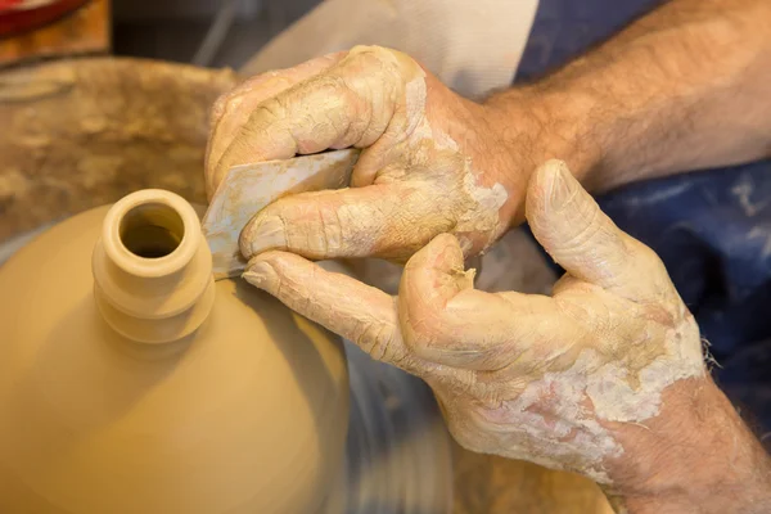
Between the shaping tool near (262, 193) and the vase neck near (153, 267), which is nearer the lens?
a: the vase neck
b: the shaping tool
a
Set the gripper width for the vase neck near (153, 267): how wide is it?
a: 1.5 centimetres
b: 4.1 centimetres
c: 2.5 centimetres
b
